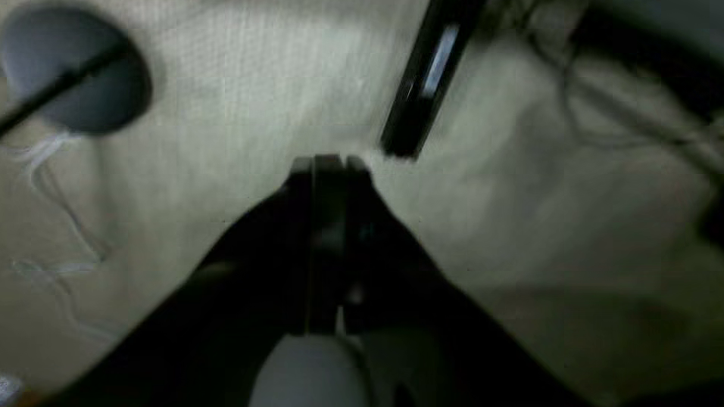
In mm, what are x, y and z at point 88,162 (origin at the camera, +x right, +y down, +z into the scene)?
(-194, -29, 278)

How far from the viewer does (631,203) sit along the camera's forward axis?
12.40 inches

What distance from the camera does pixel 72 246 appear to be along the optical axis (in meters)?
0.323

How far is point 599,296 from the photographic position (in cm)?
37.7

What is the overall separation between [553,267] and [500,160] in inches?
4.83

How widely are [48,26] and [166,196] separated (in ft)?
0.423

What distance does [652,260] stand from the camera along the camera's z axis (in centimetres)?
35.3

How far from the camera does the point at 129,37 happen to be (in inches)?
9.20

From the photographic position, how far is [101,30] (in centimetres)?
23.0

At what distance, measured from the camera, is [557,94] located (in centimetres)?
26.0

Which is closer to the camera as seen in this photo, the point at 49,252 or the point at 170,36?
the point at 170,36

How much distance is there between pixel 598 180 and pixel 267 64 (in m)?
0.238

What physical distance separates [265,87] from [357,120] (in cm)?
6.4

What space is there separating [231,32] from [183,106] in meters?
0.059

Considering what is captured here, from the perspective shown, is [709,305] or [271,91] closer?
[271,91]

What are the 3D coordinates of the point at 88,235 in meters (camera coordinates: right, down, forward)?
(-0.223, 0.026, 0.318)

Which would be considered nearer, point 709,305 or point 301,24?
point 301,24

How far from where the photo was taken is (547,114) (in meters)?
0.270

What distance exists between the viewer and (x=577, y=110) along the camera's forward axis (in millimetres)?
269

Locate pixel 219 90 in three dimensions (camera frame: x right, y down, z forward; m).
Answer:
(-0.092, -0.072, 0.258)

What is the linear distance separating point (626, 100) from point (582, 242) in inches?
4.65
